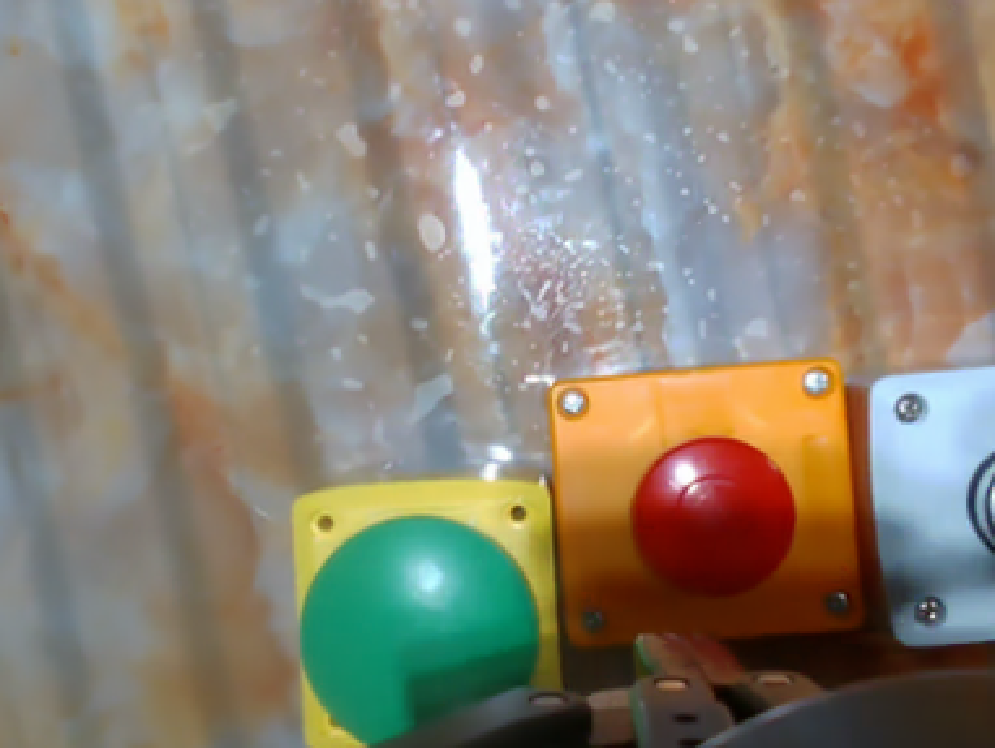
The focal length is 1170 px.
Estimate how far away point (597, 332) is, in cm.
37.8
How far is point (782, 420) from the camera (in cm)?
31.1
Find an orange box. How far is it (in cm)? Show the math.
Location: (769, 407)
Endpoints: (555, 518), (853, 492)
Size in the image = √((853 - 555)² + (518 - 492)²) = 299 px
Actual size ≈ 7.8 cm
Distance = focal length × actual size / size in the image = 1170 × 7.8 / 299 = 30.5 cm
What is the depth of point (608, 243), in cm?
37.7
